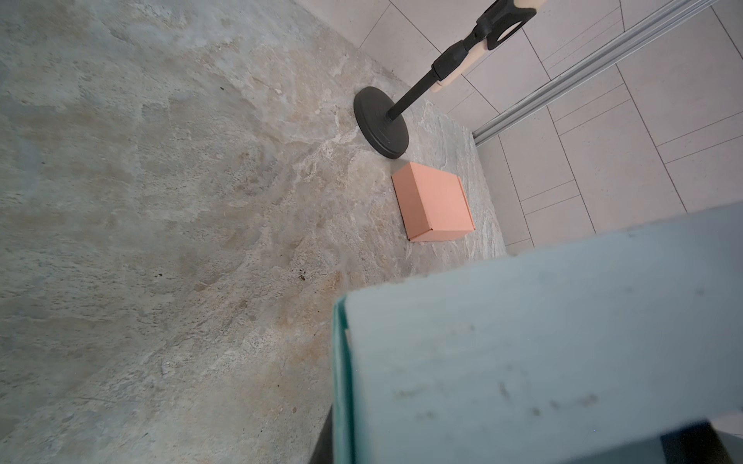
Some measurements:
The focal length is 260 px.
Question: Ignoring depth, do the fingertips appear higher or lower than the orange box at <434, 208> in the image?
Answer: In the image, the fingertips appear lower than the orange box at <434, 208>.

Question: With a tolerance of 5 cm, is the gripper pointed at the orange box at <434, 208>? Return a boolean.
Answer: False

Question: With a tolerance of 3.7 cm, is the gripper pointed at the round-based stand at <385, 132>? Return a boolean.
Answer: False

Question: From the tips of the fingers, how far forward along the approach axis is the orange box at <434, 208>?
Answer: Looks like 31.1 cm.

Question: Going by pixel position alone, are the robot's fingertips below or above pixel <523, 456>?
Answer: The robot's fingertips appear above pixel <523, 456> in the picture.

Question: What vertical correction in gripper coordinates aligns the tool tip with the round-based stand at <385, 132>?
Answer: Move 5.4 cm up.

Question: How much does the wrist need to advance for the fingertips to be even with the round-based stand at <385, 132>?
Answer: 37.9 cm ahead.

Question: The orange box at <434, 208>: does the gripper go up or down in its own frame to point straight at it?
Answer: Move the gripper down.

